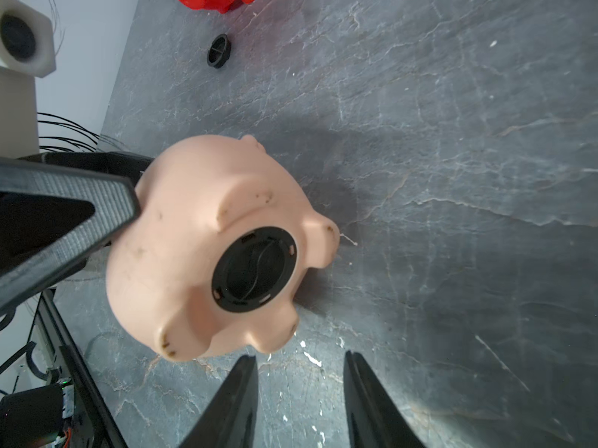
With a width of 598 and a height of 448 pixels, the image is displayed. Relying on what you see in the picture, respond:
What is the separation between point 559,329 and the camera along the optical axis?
3.92 inches

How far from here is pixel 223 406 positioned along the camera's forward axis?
0.219 ft

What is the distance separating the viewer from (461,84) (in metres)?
0.136

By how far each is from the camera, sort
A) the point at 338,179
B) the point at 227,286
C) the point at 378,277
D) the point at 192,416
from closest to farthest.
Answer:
the point at 227,286 → the point at 378,277 → the point at 338,179 → the point at 192,416

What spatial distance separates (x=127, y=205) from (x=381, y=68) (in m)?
0.165

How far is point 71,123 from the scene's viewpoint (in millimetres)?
515

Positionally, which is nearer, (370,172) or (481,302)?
(481,302)

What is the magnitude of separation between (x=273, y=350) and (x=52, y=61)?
7.84 inches

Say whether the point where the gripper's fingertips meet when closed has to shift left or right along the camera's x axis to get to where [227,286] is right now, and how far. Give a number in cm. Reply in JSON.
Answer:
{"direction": "left", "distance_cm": 3.7}

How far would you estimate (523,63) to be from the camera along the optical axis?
12.1 centimetres

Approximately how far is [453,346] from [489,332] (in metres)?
0.017

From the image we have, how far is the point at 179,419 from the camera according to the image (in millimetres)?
218

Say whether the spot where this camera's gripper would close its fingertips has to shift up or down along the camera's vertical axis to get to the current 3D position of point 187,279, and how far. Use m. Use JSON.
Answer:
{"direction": "up", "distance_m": 0.030}

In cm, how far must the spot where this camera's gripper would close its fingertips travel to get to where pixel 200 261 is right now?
5.8

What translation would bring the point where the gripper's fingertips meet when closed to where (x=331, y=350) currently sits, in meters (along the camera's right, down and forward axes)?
(0.014, 0.021, 0.057)

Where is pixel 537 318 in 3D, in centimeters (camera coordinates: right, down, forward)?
(9.9, 3.6, 10.4)

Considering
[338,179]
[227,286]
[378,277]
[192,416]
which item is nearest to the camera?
[227,286]

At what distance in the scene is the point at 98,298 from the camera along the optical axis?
36.3 centimetres

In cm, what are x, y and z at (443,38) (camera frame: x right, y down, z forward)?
(8.4, -10.1, 14.5)

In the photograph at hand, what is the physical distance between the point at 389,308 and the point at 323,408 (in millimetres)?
69

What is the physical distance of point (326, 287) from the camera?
16.1cm

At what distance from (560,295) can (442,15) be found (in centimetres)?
15.1

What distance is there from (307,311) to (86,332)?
1.261ft

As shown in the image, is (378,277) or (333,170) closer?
(378,277)

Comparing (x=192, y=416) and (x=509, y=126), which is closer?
(x=509, y=126)

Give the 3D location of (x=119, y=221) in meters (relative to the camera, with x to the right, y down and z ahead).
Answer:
(-0.073, -0.001, 0.102)

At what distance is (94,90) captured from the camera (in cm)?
52.7
